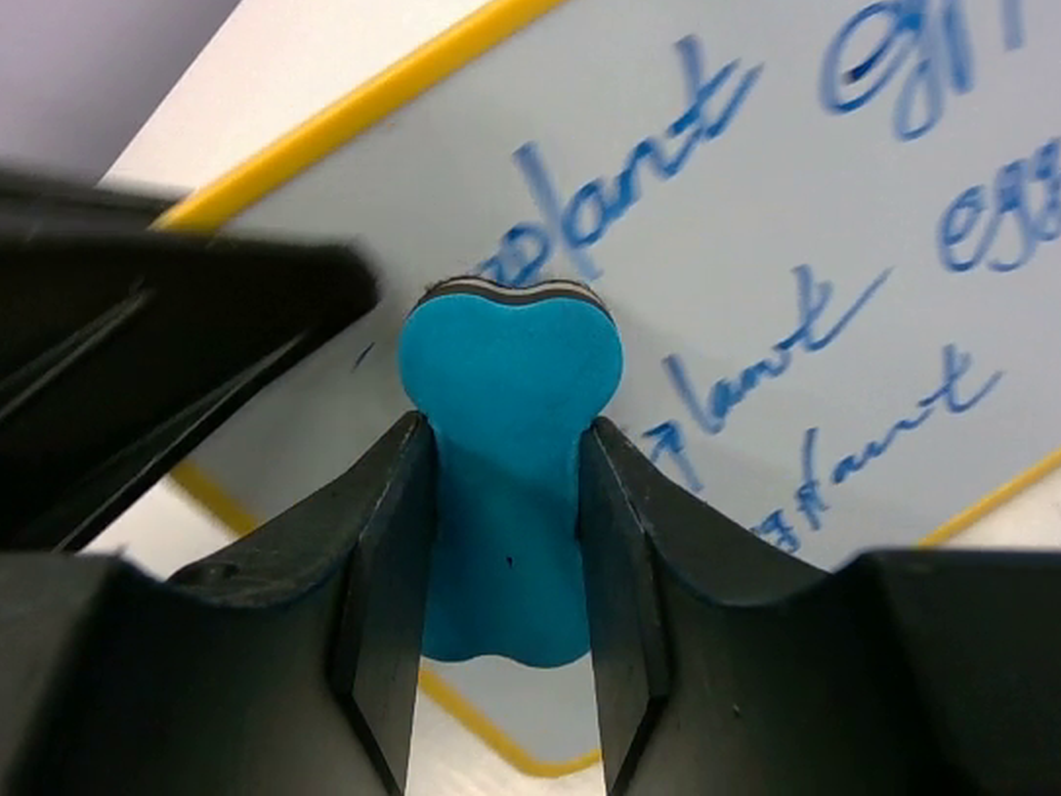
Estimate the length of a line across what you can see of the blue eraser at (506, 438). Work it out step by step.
True size ~ 6.6 cm
Edge pixels: (497, 654), (513, 289)
Size in the image = sqrt((513 - 497)**2 + (654 - 289)**2) = 365 px
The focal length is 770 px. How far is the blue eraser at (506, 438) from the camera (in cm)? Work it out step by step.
Distance from the camera = focal length * true size / size in the image = 770 * 6.6 / 365 = 13.9 cm
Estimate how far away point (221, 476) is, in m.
0.146
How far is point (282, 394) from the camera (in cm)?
14.2
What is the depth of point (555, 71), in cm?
13.2
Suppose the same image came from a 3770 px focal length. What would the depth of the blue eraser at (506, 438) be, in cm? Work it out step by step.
Distance from the camera = focal length * true size / size in the image = 3770 * 6.6 / 365 = 68.2 cm
